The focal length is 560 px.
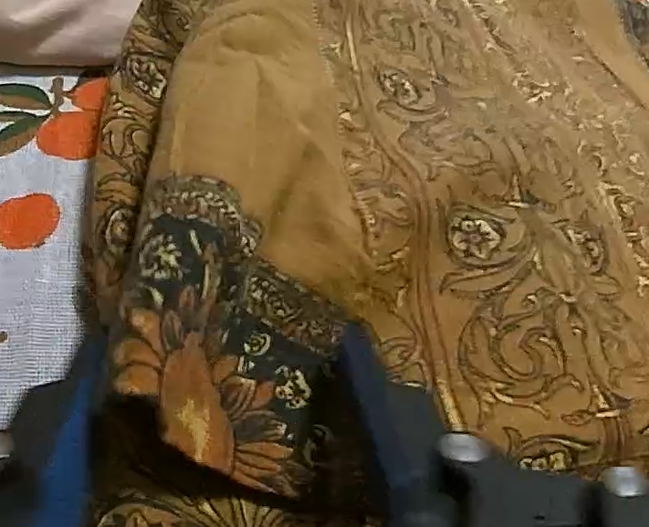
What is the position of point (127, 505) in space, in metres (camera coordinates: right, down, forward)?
(-0.034, 0.046, 0.093)

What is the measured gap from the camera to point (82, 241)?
13.3 centimetres

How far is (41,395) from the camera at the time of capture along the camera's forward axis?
0.270 ft

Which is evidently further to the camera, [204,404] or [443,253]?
[443,253]

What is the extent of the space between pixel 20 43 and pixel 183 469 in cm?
14.6

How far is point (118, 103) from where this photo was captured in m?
0.142

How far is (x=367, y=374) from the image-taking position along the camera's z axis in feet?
0.320

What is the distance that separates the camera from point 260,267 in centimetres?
11.5

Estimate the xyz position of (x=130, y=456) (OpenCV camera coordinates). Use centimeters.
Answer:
(-3.5, 3.7, 9.7)

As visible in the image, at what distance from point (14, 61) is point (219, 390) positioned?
13.8 cm

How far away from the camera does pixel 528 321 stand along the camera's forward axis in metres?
0.141

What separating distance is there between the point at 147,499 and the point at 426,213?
0.096 m

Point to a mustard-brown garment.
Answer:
(497, 175)

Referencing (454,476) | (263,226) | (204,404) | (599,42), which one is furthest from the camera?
(599,42)

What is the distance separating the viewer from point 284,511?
10.1 centimetres

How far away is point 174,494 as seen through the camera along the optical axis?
0.097 m

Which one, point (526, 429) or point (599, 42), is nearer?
point (526, 429)

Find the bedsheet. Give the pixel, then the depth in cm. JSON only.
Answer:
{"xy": [4, 230], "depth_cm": 12.7}

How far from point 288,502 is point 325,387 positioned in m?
0.024
